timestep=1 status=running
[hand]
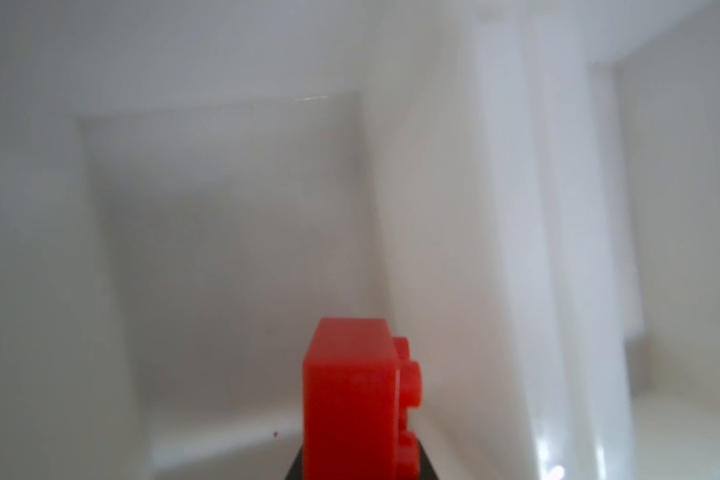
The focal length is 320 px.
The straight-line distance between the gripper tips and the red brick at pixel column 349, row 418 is 4.0 cm.
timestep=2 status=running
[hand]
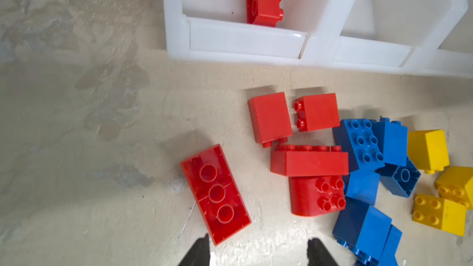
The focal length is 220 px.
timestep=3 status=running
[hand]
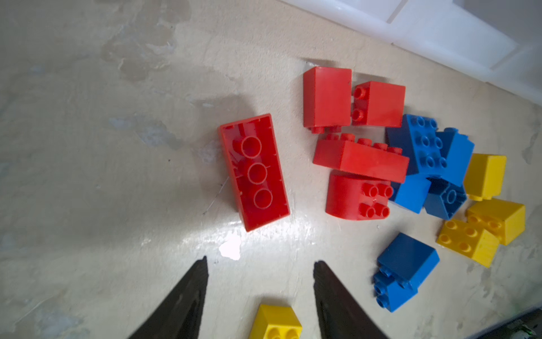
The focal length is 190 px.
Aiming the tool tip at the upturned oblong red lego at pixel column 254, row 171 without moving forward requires 0.4 cm to the left and 2.9 cm up.
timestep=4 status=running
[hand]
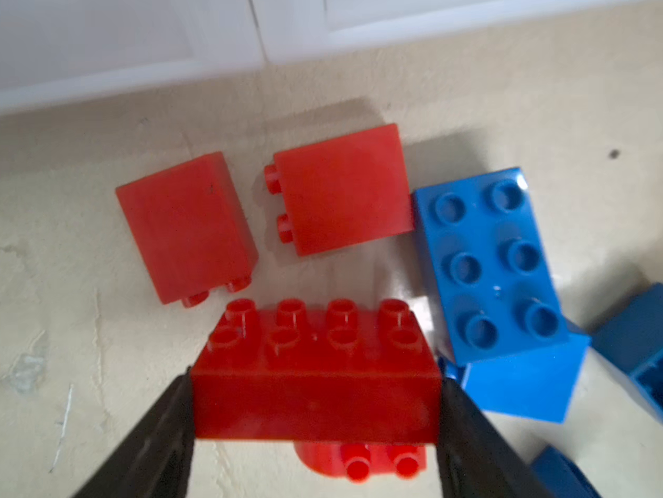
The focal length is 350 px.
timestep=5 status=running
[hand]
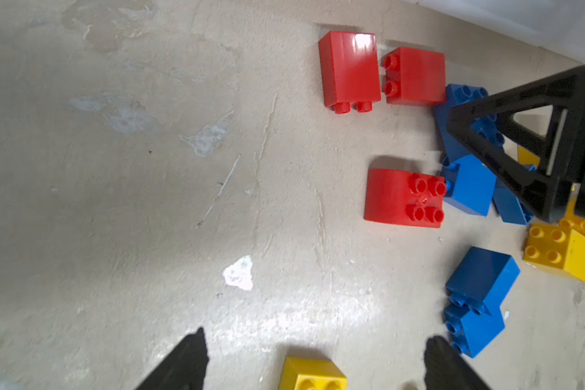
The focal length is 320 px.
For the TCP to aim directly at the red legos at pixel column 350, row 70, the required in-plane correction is 2.2 cm to the right and 5.4 cm up.
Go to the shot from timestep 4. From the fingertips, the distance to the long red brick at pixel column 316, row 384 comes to 1.2 cm.
